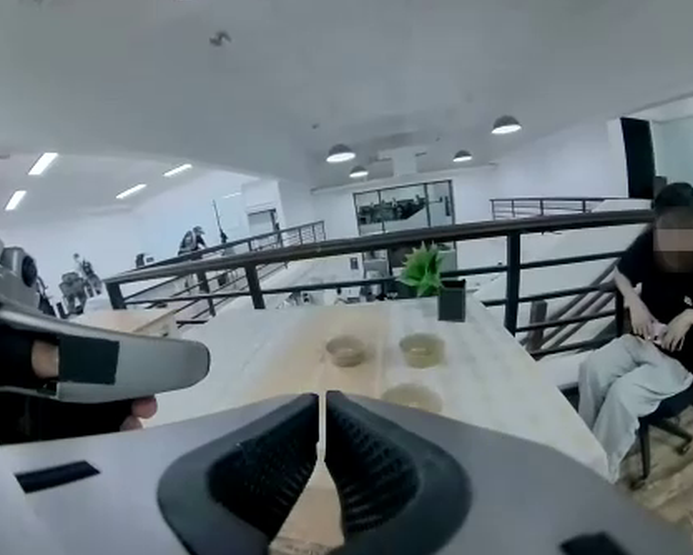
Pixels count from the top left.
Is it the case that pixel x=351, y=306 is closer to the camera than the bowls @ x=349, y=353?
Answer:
No.
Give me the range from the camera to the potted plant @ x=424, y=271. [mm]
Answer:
760 mm.
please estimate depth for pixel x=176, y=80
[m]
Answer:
1.973 m.
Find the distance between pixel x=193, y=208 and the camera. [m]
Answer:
4.999 m.
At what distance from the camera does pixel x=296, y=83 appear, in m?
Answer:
3.315 m.
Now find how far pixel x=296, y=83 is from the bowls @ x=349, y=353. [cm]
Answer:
425.6 cm.
